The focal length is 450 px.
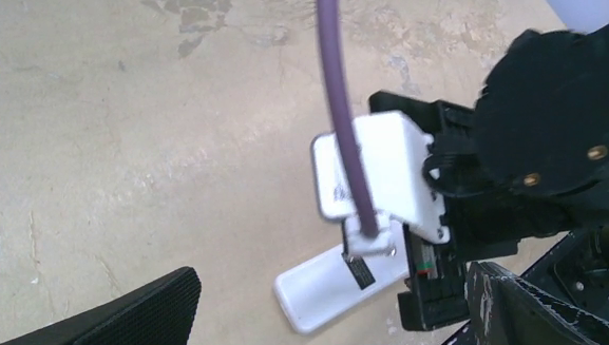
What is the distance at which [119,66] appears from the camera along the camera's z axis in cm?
43.4

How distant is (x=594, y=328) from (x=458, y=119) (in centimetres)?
22.0

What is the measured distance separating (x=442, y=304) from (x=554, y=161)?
11.6 centimetres

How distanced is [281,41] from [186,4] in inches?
3.92

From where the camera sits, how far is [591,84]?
13.4cm

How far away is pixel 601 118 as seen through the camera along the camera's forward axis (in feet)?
0.427

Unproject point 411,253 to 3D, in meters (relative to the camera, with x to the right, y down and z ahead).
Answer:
(0.056, 0.043, 0.232)

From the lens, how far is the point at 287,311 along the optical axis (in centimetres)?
36.9

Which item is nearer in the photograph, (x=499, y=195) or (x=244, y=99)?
(x=499, y=195)

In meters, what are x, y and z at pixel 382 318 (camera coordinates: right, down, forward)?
(0.072, 0.133, 0.404)

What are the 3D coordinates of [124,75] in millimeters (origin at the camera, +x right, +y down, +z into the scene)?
(-159, -86, 432)

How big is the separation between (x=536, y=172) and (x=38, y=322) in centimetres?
34.2

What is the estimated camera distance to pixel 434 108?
281 millimetres

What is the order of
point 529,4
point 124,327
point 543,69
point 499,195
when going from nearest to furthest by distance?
1. point 124,327
2. point 543,69
3. point 499,195
4. point 529,4

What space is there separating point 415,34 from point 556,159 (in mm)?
464

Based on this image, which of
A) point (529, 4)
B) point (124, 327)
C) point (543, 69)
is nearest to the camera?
point (124, 327)

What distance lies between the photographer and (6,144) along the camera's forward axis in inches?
14.98

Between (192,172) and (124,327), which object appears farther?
(192,172)

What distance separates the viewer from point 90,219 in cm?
37.3

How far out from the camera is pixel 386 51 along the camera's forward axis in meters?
0.539

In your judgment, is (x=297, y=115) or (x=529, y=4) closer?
(x=297, y=115)

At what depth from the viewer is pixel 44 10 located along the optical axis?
0.436m

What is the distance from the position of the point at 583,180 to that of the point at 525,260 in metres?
0.394
